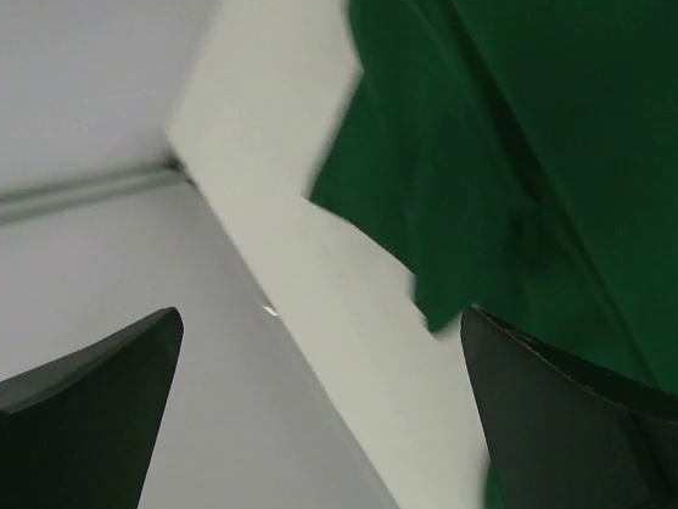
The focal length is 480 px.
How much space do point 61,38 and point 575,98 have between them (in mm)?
354

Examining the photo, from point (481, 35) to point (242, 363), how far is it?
41.1 cm

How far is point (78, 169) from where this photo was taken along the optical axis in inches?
19.78

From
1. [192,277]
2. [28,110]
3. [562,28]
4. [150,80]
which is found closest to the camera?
[562,28]

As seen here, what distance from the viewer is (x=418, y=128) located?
311 millimetres

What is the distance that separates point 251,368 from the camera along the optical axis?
539 millimetres

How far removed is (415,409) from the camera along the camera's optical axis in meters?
0.427

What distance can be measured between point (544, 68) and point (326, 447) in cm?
44.6

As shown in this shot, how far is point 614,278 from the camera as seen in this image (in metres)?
0.267

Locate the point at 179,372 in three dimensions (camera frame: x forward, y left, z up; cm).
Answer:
(49.1, 16.8, -12.3)

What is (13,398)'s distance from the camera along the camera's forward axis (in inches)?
3.02

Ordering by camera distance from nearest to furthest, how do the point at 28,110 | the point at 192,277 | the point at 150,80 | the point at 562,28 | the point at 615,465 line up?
1. the point at 615,465
2. the point at 562,28
3. the point at 28,110
4. the point at 150,80
5. the point at 192,277

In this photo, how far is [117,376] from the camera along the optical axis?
10.5cm

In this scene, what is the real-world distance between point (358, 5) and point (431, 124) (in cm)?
9.3

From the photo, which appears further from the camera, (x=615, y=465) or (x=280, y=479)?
(x=280, y=479)

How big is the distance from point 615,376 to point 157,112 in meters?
0.512

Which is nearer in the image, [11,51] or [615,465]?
[615,465]

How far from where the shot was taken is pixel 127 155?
535 millimetres

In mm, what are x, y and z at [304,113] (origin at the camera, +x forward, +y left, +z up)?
(406, 30, 119)

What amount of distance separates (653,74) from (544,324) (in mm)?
148

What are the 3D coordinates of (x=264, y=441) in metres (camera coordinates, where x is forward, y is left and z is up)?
(0.508, 0.081, -0.201)

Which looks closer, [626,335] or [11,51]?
[626,335]

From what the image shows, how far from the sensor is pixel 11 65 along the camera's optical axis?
342 mm
